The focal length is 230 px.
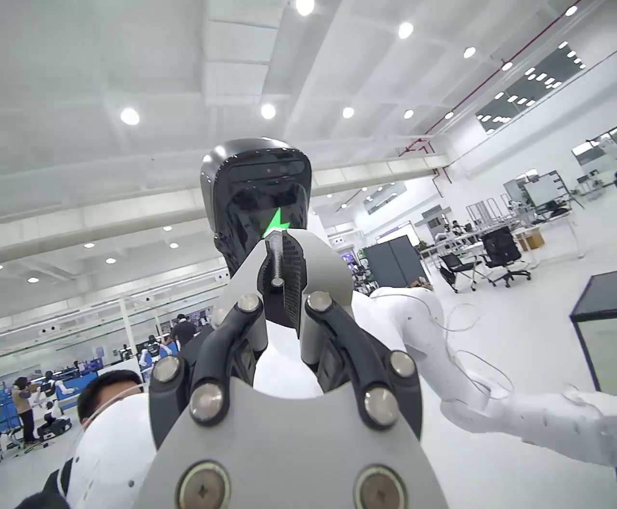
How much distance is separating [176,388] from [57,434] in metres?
5.479

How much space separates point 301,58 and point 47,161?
390.1cm

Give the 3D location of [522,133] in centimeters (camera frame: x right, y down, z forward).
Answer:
(435.7, -219.0, 403.9)

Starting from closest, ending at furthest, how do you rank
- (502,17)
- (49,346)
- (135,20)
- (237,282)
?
(237,282)
(135,20)
(502,17)
(49,346)

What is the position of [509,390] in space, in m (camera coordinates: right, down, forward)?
(0.426, 0.285, 0.420)

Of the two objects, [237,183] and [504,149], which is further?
[504,149]

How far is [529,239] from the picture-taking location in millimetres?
2879

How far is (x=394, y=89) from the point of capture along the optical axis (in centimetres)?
406.5

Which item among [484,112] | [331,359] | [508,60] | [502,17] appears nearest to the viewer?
[331,359]

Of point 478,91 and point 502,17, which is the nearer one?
point 502,17

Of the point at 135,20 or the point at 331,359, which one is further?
the point at 135,20

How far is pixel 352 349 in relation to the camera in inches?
2.78

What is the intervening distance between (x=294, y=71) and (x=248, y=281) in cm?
419.0

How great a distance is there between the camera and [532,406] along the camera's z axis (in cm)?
35.6

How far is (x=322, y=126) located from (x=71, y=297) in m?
6.239

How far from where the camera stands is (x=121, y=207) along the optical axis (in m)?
4.032

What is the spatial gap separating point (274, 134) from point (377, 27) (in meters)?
2.204

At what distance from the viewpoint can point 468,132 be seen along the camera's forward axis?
5211mm

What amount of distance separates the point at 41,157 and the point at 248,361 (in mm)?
4771

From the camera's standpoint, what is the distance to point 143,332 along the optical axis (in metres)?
4.841

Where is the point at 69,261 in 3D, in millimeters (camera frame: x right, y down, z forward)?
(-4566, 276, 4532)

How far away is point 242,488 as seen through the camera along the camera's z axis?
0.146 feet

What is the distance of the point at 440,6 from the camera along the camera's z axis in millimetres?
2821
